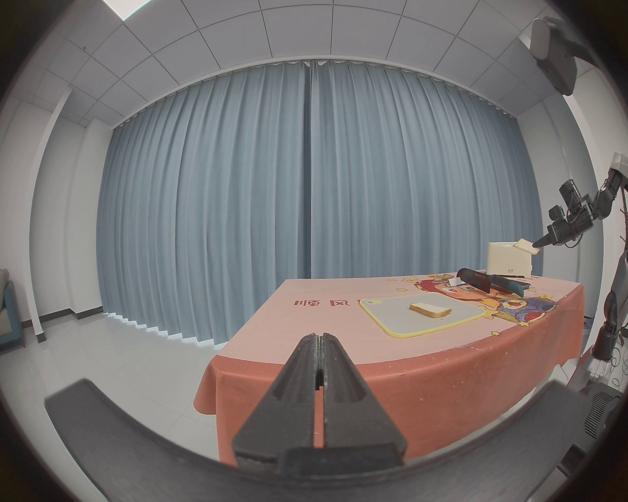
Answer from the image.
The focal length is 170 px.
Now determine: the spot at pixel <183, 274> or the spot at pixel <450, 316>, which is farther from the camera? In this photo, of the spot at pixel <183, 274> and the spot at pixel <450, 316>, the more distant one is the spot at pixel <183, 274>.
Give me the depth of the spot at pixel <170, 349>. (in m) The depth of the spot at pixel <170, 349> is 1.11 meters.
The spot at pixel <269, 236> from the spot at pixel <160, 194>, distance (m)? The spot at pixel <269, 236> and the spot at pixel <160, 194> are 1.24 meters apart.
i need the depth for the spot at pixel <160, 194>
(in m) Seen from the camera, the spot at pixel <160, 194> lies at a depth of 1.26 meters.
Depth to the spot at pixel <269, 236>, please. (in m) Measured from the camera, the spot at pixel <269, 236> is 1.24 meters away.
